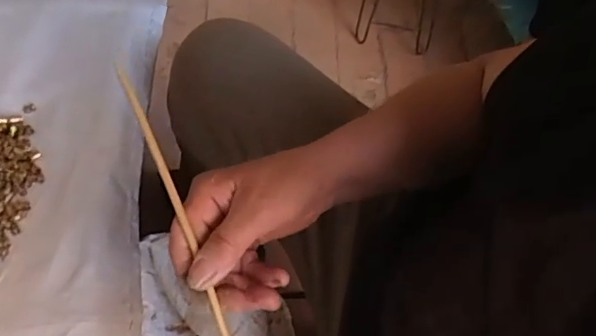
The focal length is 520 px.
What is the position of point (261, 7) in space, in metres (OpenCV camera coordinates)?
(-0.111, -0.486, 1.559)

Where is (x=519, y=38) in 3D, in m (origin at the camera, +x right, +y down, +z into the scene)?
(0.556, -0.325, 1.294)

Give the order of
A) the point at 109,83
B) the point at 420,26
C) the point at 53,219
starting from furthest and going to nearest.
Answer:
the point at 420,26
the point at 109,83
the point at 53,219

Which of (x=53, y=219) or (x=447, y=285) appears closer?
(x=447, y=285)

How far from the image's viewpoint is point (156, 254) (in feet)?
1.89

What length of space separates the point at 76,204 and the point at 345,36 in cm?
95.4

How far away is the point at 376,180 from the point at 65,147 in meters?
0.35

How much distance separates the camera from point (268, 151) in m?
0.61

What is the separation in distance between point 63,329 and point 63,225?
10.1 centimetres

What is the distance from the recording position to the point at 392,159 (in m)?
0.39

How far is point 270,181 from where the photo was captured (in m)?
0.33

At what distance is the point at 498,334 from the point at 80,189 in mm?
425

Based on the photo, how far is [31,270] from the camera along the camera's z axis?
494mm

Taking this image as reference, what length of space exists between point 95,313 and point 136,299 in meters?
0.05

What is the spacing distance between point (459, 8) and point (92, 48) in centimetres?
107.1

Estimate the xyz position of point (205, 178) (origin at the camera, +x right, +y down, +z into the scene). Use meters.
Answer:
(-0.061, 0.007, 0.342)

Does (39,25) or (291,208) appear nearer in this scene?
(291,208)

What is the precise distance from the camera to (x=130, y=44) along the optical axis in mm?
633

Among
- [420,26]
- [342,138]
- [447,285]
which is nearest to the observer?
[447,285]

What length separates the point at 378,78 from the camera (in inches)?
51.22

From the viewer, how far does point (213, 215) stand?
333 millimetres

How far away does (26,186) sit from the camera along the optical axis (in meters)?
0.53

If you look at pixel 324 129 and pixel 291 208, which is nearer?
pixel 291 208
